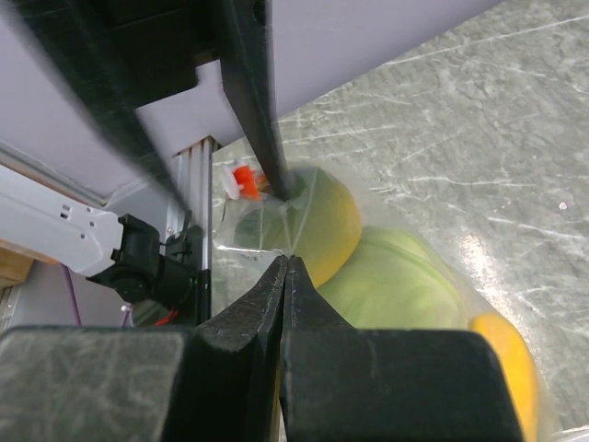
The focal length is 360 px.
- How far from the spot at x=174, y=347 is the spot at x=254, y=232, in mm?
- I'd say 141 mm.
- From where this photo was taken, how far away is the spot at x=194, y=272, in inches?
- The depth is 21.2 in.
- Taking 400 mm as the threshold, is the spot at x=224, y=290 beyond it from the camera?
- yes
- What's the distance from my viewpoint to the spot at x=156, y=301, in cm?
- Close to 49.5 cm.
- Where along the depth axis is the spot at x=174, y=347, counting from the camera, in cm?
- About 3.3 cm.
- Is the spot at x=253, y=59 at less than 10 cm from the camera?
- no
